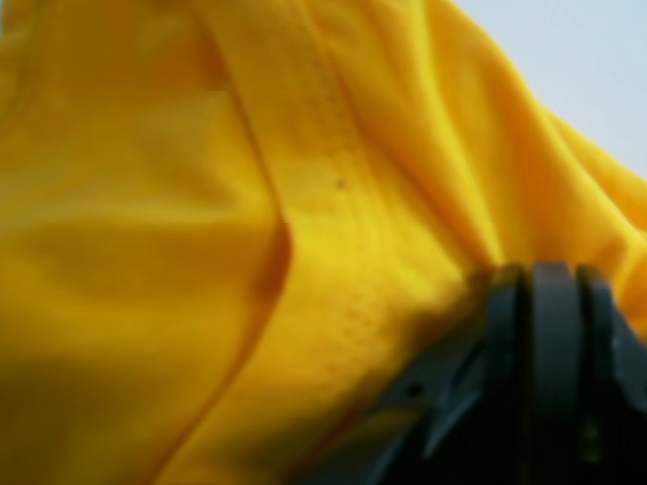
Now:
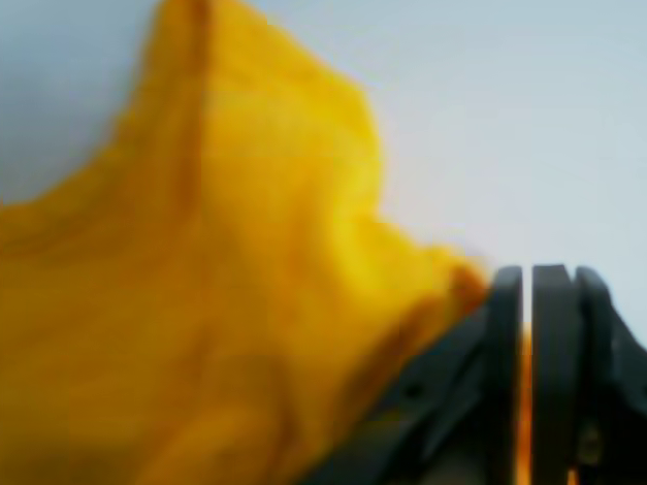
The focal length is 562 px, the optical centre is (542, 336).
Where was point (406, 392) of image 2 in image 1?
on the gripper
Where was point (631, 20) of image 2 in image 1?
out of view
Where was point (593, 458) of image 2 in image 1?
on the gripper
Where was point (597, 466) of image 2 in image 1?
on the gripper
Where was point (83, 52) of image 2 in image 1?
out of view
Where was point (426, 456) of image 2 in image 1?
on the gripper
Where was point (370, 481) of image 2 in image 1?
on the gripper
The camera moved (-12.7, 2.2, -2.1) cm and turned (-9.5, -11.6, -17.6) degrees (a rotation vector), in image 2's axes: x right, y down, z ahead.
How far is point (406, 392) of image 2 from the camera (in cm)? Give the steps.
Same point in image 1: it moves with the camera, so can't triangulate
Estimated depth ≈ 8.3 cm
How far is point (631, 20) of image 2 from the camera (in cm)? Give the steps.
Same point in image 1: out of view, so can't triangulate
Estimated depth ≈ 14.1 cm
